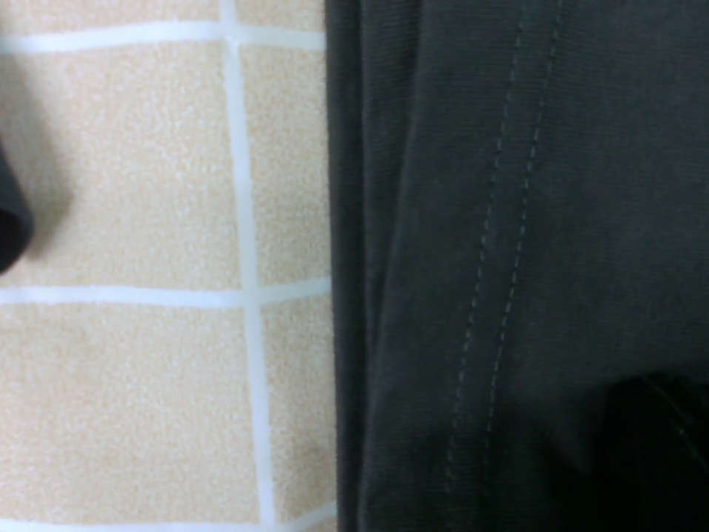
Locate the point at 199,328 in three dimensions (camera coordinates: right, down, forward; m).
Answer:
(-0.025, 0.010, 0.110)

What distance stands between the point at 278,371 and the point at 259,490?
0.070ft

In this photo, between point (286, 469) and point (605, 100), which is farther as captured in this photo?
point (286, 469)

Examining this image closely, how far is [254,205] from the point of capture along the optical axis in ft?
0.350

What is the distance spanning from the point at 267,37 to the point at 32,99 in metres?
0.036

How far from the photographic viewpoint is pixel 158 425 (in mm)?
112

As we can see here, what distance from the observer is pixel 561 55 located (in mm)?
91

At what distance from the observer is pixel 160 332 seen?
109 mm

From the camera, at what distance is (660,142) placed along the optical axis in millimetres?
92

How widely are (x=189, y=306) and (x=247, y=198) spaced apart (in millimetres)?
20

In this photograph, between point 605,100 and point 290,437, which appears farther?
point 290,437

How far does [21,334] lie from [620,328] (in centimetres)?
9.2

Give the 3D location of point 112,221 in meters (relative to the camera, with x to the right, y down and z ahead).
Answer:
(-0.037, -0.007, 0.106)

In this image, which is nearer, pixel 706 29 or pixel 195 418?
pixel 706 29

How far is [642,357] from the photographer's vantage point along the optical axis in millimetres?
97

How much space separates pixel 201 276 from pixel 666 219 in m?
0.071

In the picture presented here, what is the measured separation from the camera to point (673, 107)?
9.1cm

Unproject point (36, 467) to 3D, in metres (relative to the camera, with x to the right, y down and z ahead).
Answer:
(-0.051, 0.033, 0.112)

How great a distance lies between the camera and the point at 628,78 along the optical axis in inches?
3.59

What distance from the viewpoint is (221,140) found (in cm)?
10.5

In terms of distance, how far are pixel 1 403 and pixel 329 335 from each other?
0.174 feet
